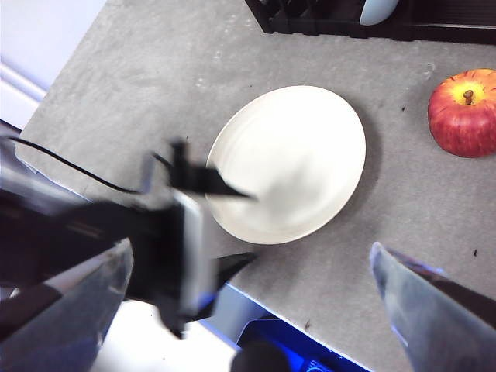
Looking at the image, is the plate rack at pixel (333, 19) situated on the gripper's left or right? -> right
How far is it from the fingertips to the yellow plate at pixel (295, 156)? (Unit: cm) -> around 30.3 centimeters
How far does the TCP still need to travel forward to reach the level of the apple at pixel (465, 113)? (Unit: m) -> around 0.174 meters
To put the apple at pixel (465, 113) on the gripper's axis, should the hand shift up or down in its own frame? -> up
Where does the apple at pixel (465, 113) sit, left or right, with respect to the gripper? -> right
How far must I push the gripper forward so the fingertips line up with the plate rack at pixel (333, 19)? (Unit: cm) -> around 37.9 centimeters
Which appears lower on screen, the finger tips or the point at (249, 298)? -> the point at (249, 298)
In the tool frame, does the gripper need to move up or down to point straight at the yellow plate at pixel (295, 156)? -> down
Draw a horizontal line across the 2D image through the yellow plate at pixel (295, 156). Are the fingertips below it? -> yes
